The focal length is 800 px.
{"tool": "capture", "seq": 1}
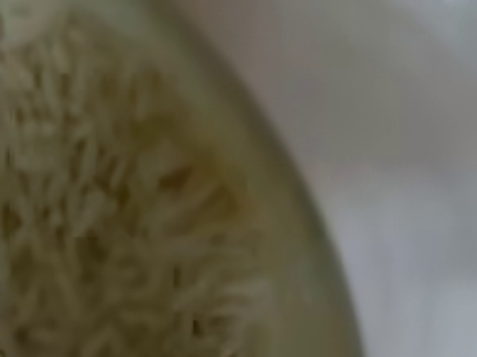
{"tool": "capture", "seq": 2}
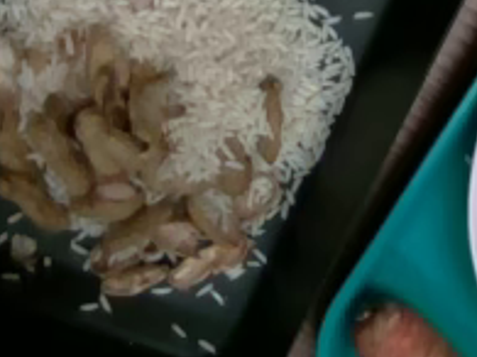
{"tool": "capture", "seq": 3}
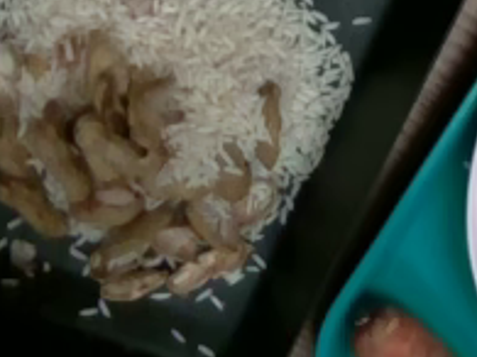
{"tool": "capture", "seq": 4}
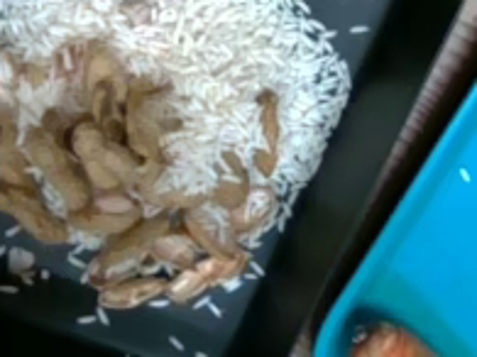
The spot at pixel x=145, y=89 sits 24 centimetres from the camera.
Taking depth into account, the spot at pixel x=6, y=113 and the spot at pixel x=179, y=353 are 10 centimetres apart.
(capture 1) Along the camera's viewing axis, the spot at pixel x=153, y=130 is 11 centimetres out.
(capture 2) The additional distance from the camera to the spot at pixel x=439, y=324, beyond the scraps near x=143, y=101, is 5 centimetres.
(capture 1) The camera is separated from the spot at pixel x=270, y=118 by 11 centimetres.
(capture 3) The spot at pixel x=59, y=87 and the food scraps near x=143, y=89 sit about 3 centimetres from each other.
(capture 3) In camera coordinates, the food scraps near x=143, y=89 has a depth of 24 centimetres.
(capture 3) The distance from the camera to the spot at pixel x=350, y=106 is 26 centimetres.
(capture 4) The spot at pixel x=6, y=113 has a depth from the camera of 26 centimetres.
